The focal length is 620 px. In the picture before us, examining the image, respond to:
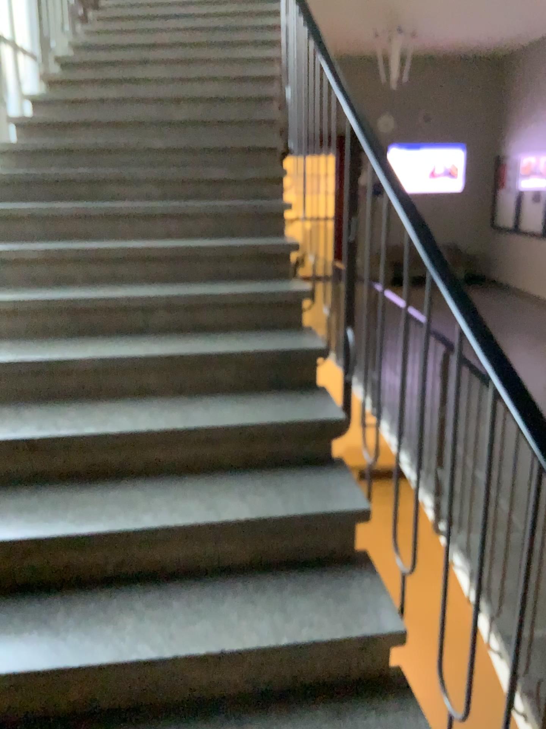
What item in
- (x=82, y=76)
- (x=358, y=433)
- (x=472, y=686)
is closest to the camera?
(x=472, y=686)

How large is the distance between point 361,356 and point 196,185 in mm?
1777

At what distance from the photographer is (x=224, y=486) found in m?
1.87

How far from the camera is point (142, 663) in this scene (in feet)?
4.68

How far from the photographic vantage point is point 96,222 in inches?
115

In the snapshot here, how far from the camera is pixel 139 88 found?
407 cm

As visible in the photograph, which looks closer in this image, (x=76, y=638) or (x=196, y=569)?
(x=76, y=638)

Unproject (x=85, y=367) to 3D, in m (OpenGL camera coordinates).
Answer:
(-0.66, -0.04, -2.19)

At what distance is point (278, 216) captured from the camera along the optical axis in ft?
10.0

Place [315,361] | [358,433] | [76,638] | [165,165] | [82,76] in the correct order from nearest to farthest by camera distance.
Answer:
[76,638] < [358,433] < [315,361] < [165,165] < [82,76]

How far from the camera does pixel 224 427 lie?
6.36 feet

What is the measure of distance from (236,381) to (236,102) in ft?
7.84

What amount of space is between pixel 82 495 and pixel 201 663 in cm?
62

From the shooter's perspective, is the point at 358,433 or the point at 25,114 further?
the point at 25,114

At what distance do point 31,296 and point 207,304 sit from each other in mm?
713

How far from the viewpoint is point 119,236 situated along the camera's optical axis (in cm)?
286

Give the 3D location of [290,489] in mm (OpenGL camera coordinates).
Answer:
(54, -398, -1848)

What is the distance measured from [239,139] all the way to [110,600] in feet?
9.01

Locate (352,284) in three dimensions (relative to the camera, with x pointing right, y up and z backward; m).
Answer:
(0.24, 0.21, -1.85)

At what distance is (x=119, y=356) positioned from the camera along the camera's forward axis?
2.21 meters

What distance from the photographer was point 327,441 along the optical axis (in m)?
2.01

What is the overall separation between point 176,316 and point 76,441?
2.34ft

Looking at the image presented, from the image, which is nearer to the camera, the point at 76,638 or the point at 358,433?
the point at 76,638
